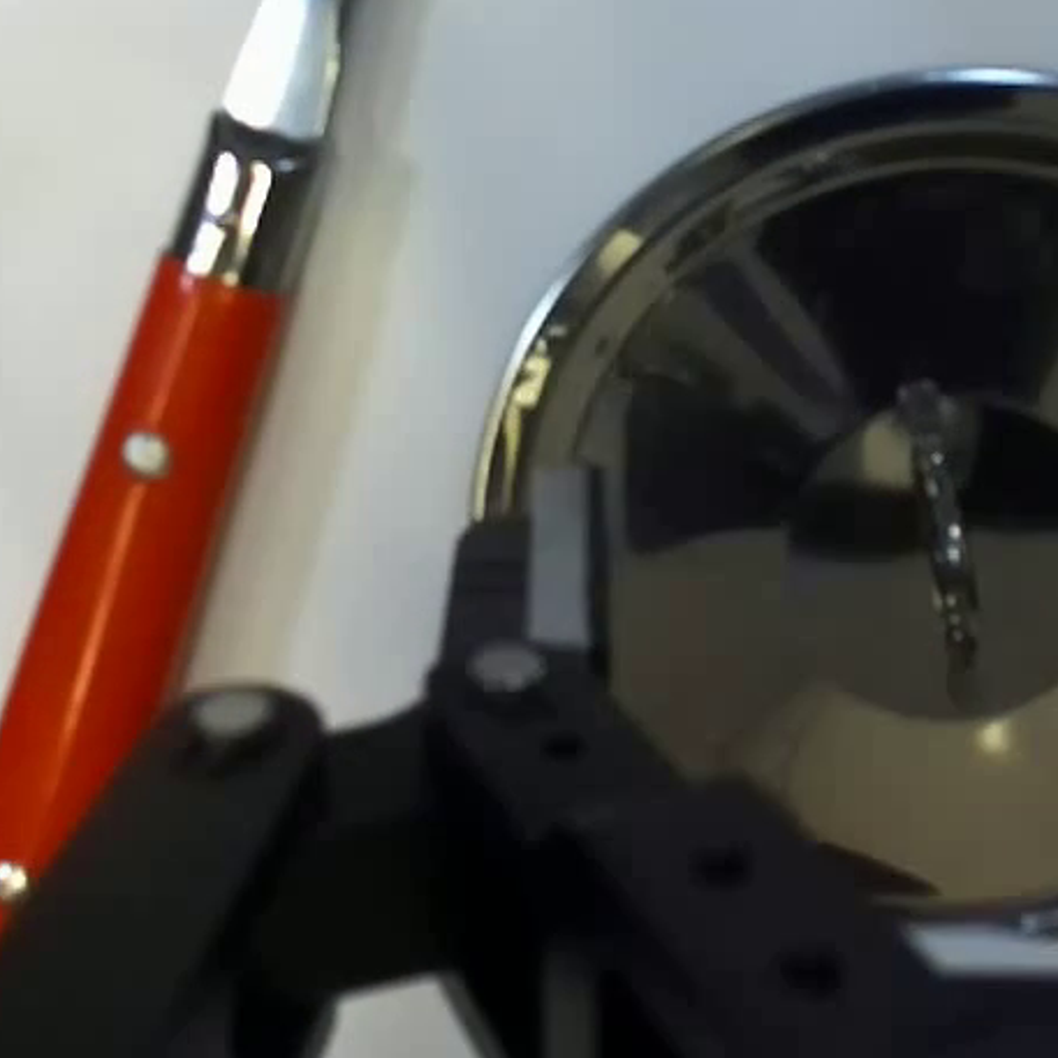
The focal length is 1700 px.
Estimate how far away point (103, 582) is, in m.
0.18
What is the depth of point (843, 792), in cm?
18.5
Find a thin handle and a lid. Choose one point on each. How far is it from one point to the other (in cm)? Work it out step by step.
Thin handle: pixel (158, 485), depth ~ 17.4 cm
Lid: pixel (920, 350), depth ~ 17.4 cm
Offset in the image plane ~ 7.9 cm
Depth offset = 17.4 - 17.4 = 0.0 cm
Distance = sqrt(offset in the image plane**2 + depth offset**2) = sqrt(7.9**2 + 0.0**2) = 7.9 cm
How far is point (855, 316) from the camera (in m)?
0.17
